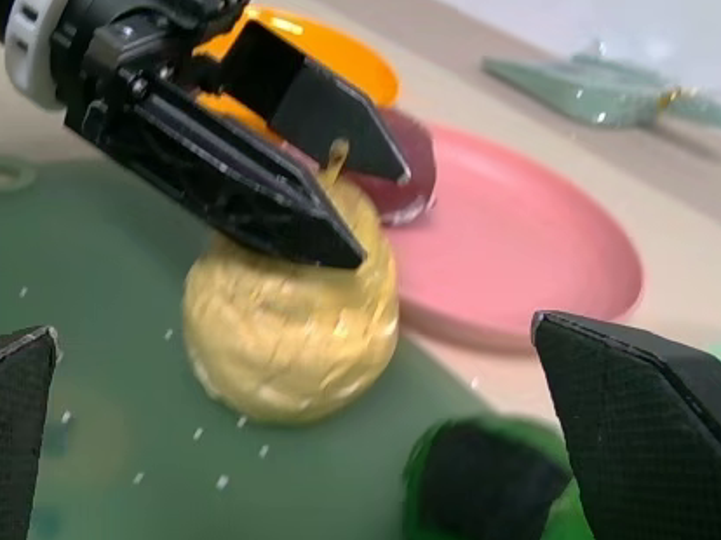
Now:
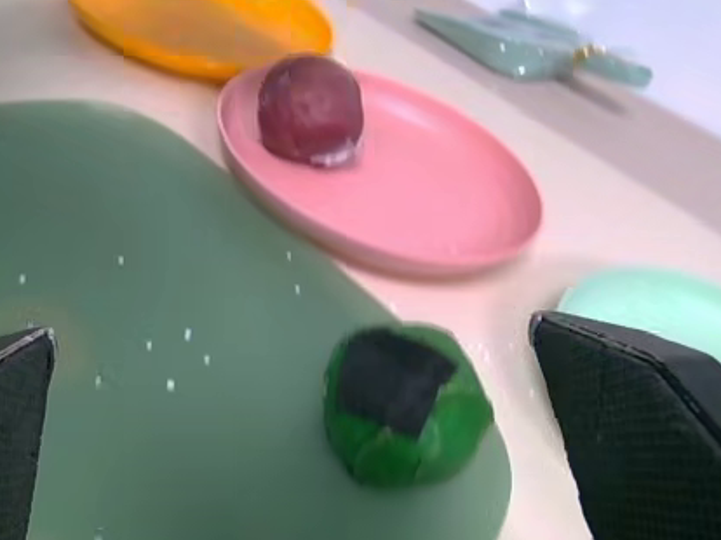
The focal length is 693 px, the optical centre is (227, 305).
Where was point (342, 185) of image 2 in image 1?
[413, 246]
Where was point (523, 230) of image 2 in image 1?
[622, 296]
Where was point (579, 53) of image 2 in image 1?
[665, 97]
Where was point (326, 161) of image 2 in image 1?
[395, 219]
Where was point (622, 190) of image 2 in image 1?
out of view
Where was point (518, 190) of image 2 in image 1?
[611, 250]
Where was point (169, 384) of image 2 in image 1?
[219, 480]
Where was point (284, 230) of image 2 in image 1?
hidden
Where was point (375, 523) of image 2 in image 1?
out of view
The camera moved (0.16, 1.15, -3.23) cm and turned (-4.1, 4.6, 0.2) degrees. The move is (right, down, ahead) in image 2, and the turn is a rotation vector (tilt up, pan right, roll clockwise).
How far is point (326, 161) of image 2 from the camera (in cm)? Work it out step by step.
In image 1: (395, 219)
Lens distortion: small
Corrected for the turn = (395, 219) rotated by (4.1, -4.6, -0.2) degrees = (338, 169)
Shift in x = 338 - 326 = 12 px
Pixels from centre = 338 - 227 = 111 px
Depth = (focal length * move right - pixels from centre * move ahead) / shift = (693 * 0.16 - 111 * (-3.23)) / 12 = (110.88 - (-358.53)) / 12 = 469.41 / 12 = 39.1 cm
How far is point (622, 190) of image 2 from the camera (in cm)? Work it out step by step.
In image 1: out of view, so can't triangulate
Depth: about 49.0 cm
